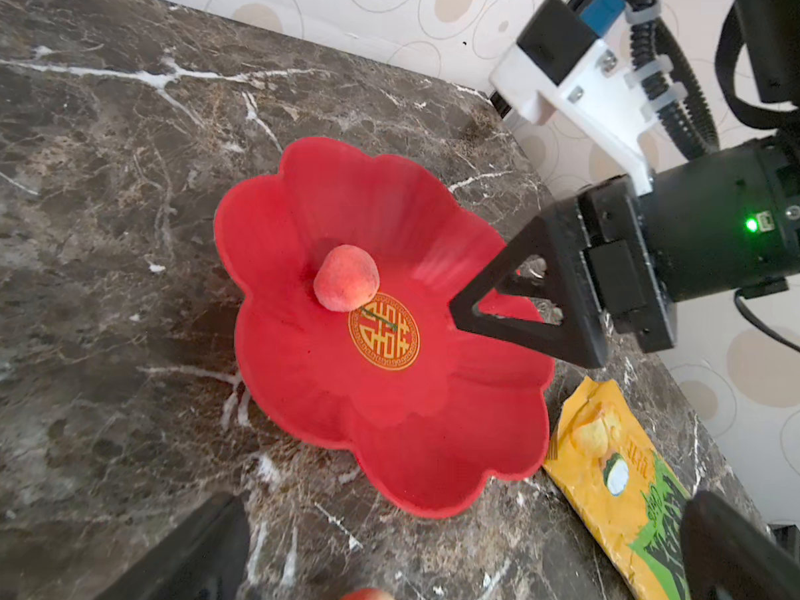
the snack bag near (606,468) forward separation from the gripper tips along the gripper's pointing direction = 199 millimeters
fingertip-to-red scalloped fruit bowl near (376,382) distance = 215 millimeters
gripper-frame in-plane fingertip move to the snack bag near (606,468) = 122 millimeters right, then 224 millimeters down
